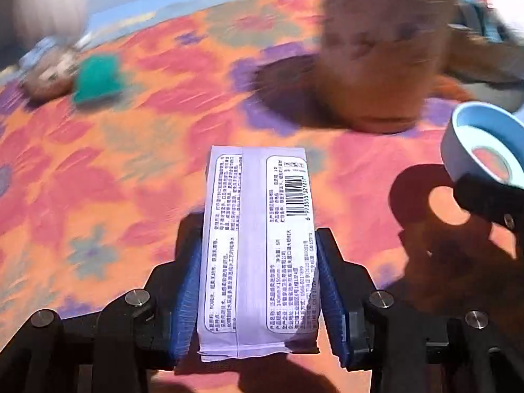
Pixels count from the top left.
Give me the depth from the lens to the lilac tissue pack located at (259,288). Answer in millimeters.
approximately 97 millimeters
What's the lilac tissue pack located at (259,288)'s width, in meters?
approximately 0.038 meters
